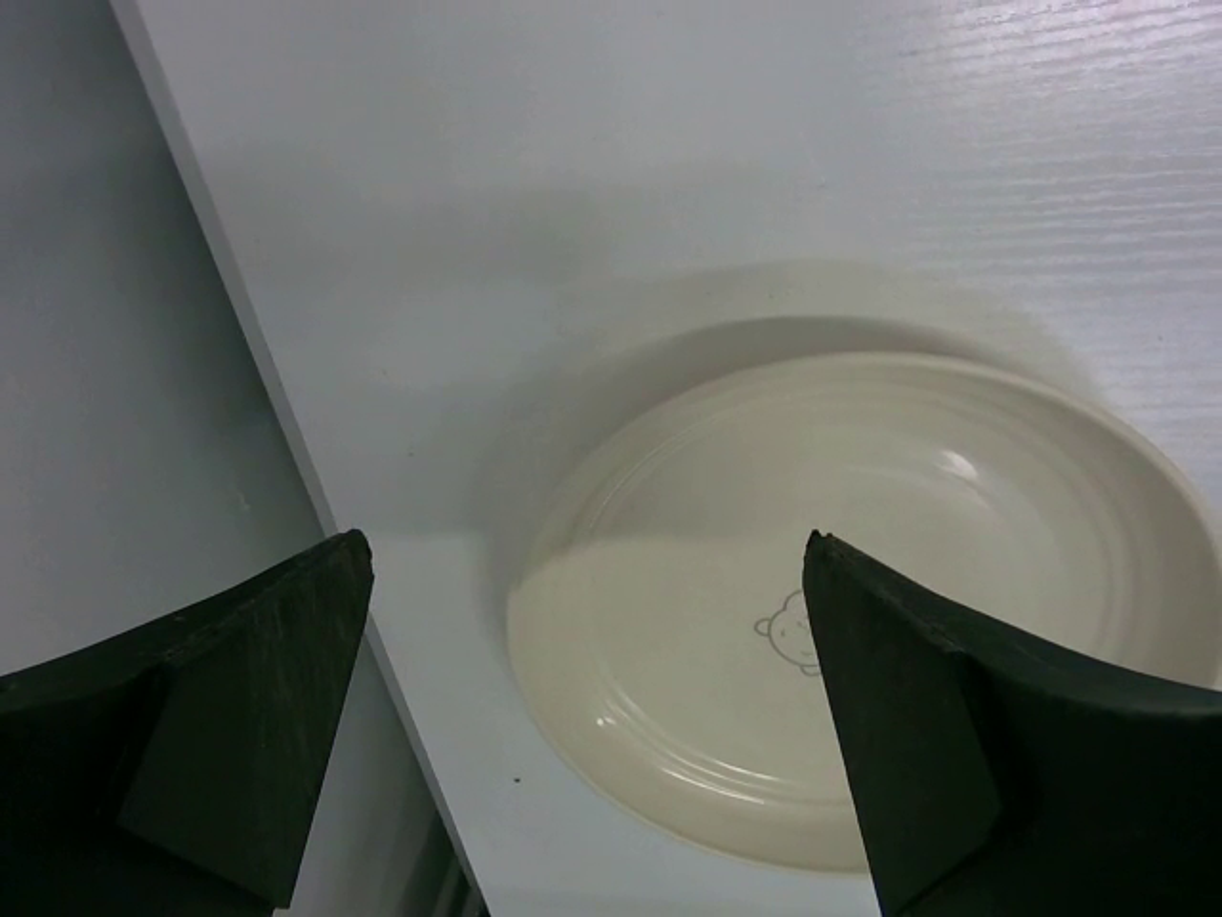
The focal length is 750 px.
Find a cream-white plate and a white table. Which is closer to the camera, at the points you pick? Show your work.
Cream-white plate: at (919, 535), depth ~ 21.7 cm
White table: at (667, 153), depth ~ 17.6 cm
Depths: 17.6 < 21.7
Closer: white table
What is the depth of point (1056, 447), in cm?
19.8
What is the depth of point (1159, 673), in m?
0.229
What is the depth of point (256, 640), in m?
0.103
